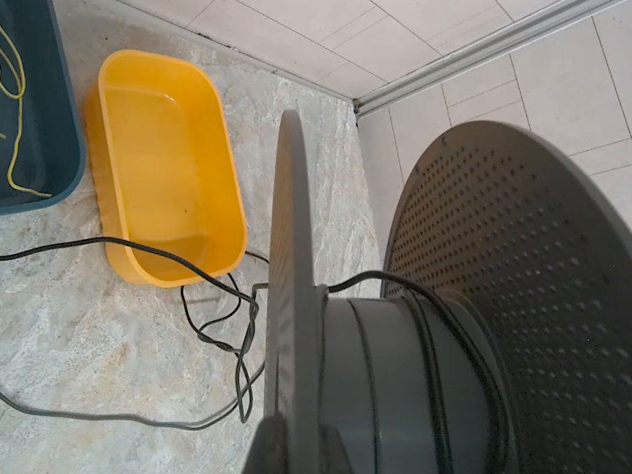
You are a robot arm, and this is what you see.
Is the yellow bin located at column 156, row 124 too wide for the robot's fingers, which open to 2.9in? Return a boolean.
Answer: true
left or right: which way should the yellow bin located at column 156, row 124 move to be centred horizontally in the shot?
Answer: right
